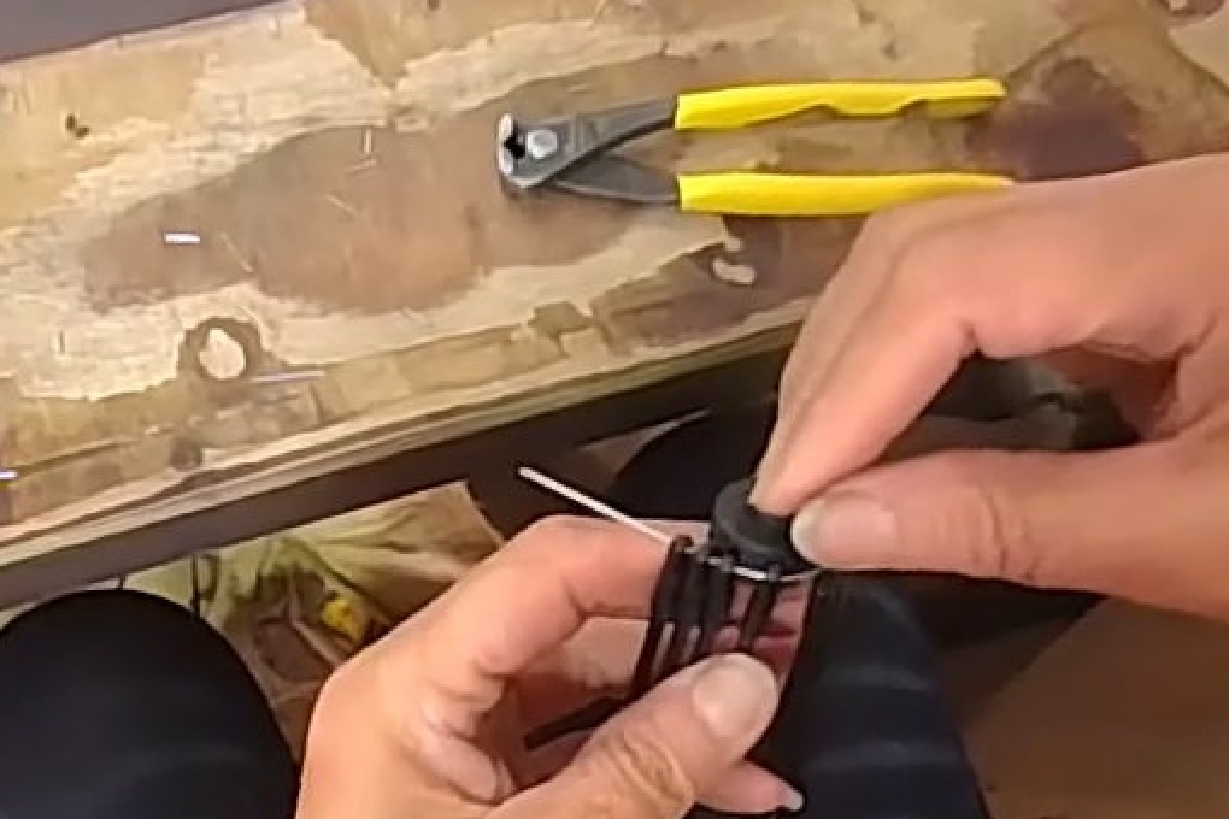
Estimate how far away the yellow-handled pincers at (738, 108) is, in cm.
46.6
